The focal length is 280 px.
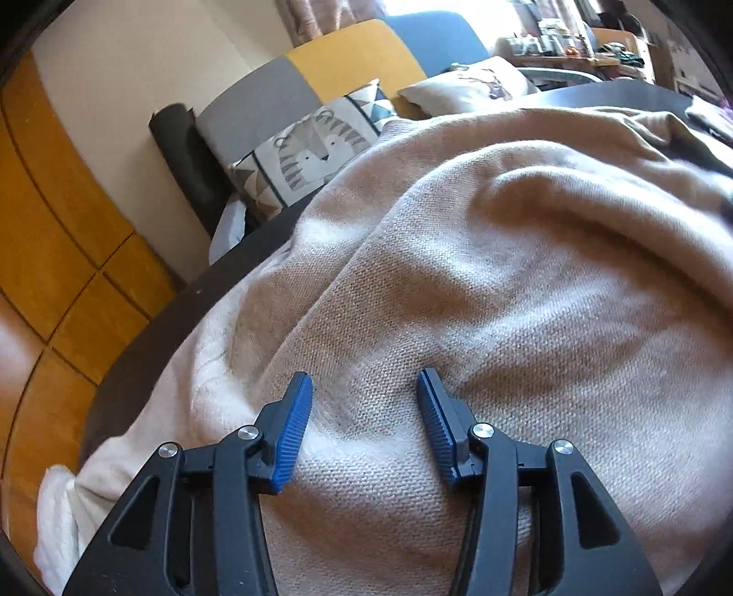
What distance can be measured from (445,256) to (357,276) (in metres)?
0.047

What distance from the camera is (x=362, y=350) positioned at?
13.2 cm

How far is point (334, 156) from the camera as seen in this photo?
26.91 inches

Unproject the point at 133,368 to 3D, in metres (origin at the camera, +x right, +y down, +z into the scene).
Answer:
(-0.376, 0.101, 0.341)

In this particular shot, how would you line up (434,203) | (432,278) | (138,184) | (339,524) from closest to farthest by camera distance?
(339,524) < (432,278) < (434,203) < (138,184)

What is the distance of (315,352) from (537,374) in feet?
0.338

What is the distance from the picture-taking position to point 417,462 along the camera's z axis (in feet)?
0.279

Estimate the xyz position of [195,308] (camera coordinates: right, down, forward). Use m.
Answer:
(-0.226, 0.002, 0.337)

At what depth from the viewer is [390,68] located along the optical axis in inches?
26.88

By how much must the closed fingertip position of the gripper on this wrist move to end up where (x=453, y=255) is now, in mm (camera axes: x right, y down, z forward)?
(48, -62, 9)

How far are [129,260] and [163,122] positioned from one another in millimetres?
520

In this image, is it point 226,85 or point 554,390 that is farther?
point 226,85

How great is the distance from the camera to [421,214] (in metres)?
0.156

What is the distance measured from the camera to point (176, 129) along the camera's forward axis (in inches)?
26.09

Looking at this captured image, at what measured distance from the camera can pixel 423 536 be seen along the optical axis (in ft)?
0.220

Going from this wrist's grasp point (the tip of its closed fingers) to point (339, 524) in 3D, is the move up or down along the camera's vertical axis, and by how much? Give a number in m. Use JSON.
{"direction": "down", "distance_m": 0.045}

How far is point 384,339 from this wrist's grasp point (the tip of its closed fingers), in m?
0.022

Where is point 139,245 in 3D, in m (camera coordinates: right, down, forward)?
(-0.917, -0.252, 0.874)

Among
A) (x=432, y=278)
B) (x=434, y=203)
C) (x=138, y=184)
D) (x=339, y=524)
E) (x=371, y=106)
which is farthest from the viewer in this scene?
(x=138, y=184)

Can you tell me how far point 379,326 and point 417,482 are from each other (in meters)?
0.076

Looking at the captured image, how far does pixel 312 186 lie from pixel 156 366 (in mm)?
583

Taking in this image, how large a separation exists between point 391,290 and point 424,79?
3.223 ft

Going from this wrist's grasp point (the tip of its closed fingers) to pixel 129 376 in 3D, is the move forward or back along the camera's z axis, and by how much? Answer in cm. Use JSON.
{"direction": "forward", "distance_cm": 20.3}

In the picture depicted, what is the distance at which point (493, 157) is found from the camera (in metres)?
0.162

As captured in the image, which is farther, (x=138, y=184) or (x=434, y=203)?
(x=138, y=184)

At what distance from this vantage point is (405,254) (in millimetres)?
143

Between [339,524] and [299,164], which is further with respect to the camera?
[299,164]
